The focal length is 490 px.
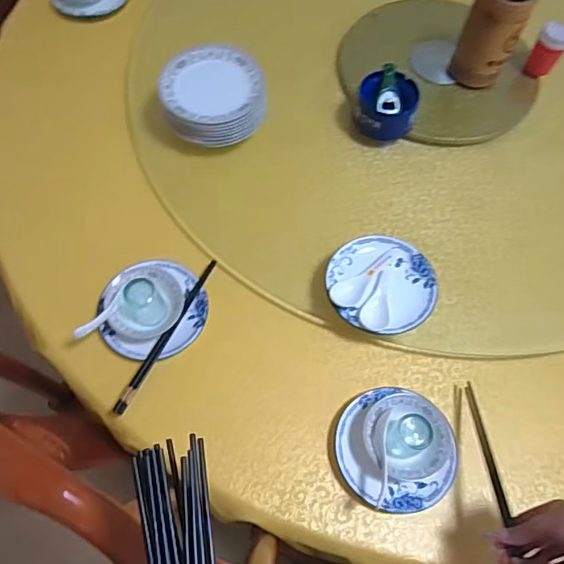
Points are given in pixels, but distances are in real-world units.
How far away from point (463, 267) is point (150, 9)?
2.597 feet

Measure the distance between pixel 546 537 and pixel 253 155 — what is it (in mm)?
710

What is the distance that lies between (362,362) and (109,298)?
0.372m

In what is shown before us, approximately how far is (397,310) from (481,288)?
16.5cm

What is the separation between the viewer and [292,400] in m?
0.684

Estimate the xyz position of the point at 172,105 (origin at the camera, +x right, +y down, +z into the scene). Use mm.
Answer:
(-175, -280, 801)

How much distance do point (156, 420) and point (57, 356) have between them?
0.179 metres

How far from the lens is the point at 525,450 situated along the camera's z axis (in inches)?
26.16

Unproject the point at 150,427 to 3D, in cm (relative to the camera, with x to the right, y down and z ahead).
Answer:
(-17.7, 19.5, 64.7)

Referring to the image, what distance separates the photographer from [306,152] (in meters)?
0.901

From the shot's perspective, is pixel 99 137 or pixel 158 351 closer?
pixel 158 351

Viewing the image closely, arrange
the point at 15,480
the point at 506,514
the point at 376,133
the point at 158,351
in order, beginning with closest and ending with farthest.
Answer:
the point at 15,480, the point at 506,514, the point at 158,351, the point at 376,133

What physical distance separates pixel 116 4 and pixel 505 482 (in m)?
1.107

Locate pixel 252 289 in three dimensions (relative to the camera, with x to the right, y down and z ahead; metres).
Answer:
(-0.045, 0.012, 0.745)

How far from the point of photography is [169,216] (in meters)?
0.823

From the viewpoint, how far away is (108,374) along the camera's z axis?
2.237ft

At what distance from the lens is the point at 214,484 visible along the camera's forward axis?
2.082ft

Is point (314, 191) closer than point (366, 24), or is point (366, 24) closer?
point (314, 191)

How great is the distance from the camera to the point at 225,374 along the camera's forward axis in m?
0.687

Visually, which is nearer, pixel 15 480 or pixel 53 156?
pixel 15 480

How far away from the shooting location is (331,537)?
61.0 centimetres

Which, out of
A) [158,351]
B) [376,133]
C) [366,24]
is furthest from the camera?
[366,24]

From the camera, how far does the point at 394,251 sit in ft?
2.436
